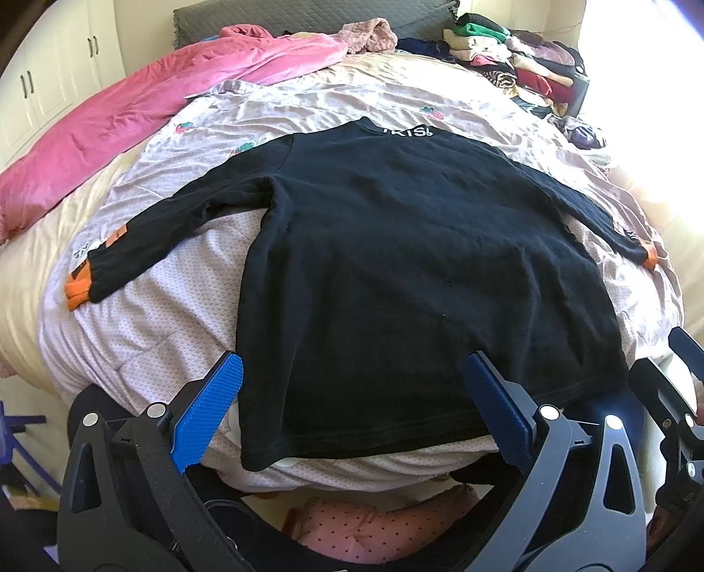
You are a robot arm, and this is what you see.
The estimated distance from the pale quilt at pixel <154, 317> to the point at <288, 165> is 24 cm.
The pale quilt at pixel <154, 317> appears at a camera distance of 20 cm.
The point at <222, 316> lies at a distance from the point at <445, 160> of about 36 cm.
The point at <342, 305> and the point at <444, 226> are 14 cm apart.
